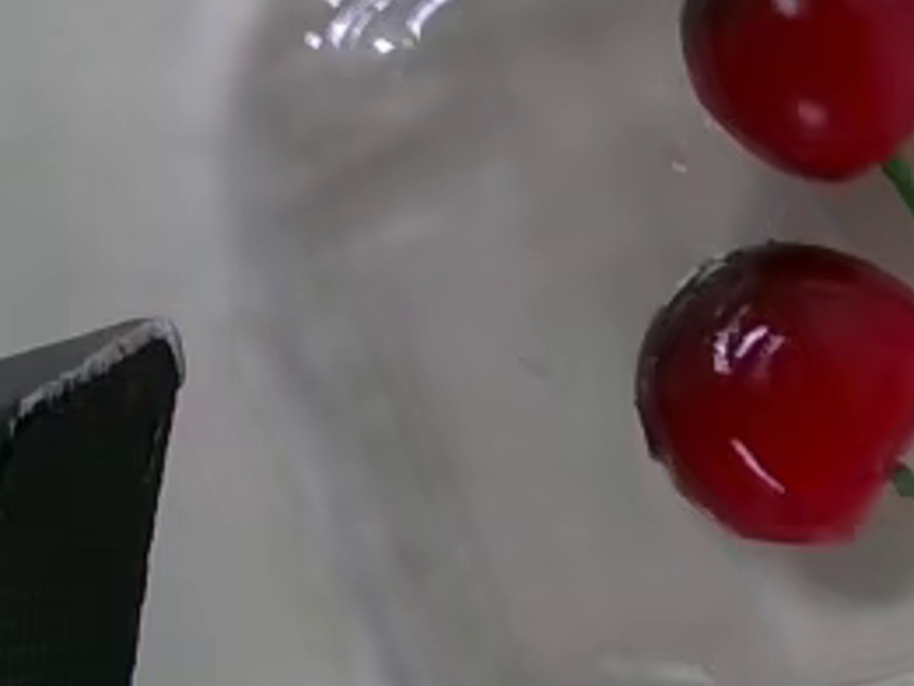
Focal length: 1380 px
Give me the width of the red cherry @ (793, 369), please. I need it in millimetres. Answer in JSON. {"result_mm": 30}
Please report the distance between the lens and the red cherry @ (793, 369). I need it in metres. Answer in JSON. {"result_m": 0.147}
